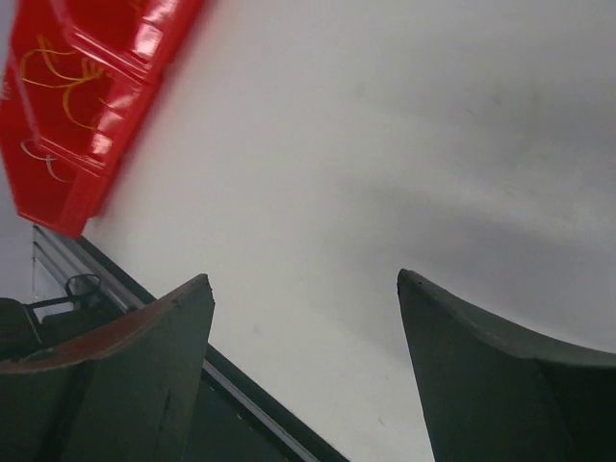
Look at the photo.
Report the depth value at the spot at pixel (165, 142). 35.9cm
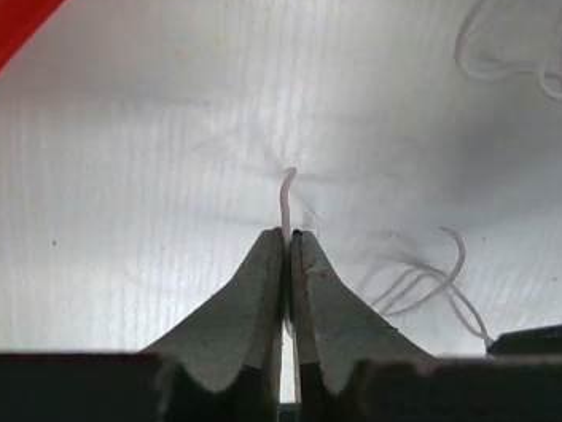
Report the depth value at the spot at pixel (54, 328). 21.3cm
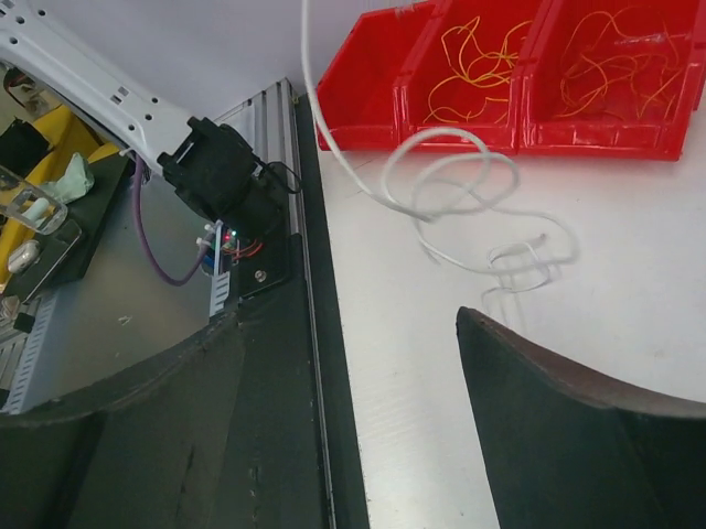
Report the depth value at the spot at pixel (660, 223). 32.5cm
